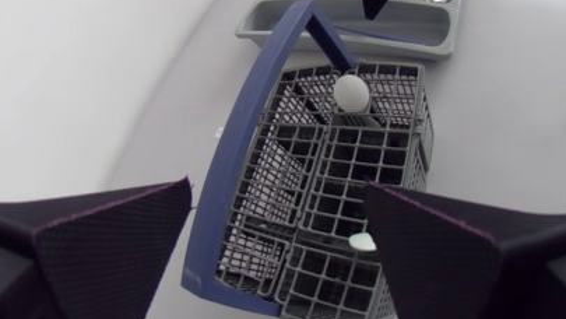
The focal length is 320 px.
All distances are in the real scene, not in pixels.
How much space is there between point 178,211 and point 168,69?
2.262 feet

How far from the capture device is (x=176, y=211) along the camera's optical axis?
96 millimetres

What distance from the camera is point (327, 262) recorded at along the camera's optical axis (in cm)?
21.2

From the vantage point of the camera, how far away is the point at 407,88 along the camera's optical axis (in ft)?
0.80

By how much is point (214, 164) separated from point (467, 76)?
1.075 ft

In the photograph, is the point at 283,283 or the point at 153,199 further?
the point at 283,283

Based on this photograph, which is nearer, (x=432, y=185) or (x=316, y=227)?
(x=316, y=227)

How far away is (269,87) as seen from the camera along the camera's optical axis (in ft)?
0.57

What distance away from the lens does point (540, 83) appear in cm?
27.7

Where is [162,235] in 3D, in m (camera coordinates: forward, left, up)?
(0.087, 0.035, -0.023)

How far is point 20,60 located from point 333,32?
57.1cm

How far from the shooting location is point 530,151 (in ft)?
0.86

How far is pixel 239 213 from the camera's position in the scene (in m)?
0.27

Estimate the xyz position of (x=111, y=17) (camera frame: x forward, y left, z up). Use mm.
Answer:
(552, 370, 286)

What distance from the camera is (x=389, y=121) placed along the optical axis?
0.768 ft

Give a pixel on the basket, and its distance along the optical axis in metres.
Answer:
[330,178], 0.239 metres

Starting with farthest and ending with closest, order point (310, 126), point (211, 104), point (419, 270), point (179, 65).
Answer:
point (179, 65), point (211, 104), point (310, 126), point (419, 270)

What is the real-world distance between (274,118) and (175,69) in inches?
18.78
